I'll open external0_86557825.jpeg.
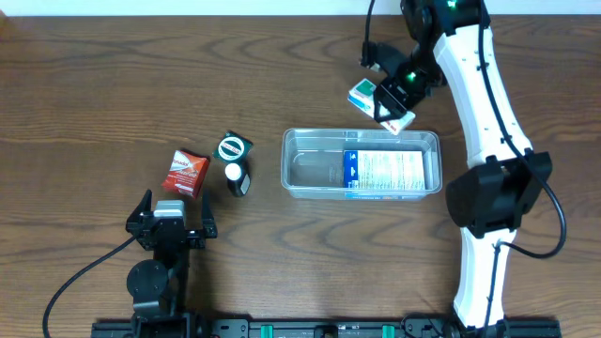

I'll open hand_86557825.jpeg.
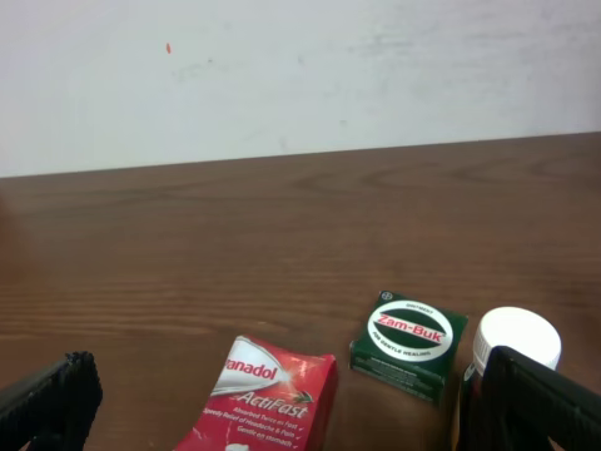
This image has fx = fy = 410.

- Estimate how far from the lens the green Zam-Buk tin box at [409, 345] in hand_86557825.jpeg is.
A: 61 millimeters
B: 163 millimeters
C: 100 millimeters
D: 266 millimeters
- D
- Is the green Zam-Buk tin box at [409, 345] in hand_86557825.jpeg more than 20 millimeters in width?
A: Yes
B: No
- A
